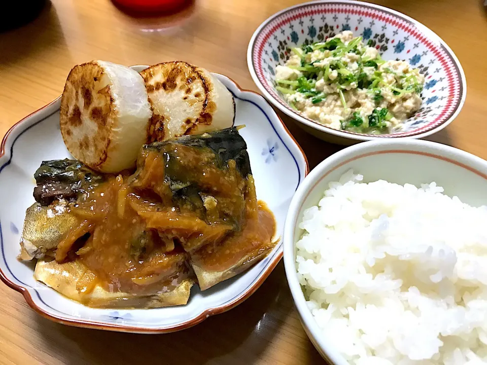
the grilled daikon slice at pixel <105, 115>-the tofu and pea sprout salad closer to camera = The grilled daikon slice.
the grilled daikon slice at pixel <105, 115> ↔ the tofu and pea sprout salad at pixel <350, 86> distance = 15.8 centimeters.
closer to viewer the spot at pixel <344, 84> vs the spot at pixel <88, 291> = The spot at pixel <88, 291>.
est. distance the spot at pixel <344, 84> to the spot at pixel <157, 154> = 14.2 centimeters.
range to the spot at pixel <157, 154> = 26.4 centimeters.
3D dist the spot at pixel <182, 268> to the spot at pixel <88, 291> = 4.8 centimeters.
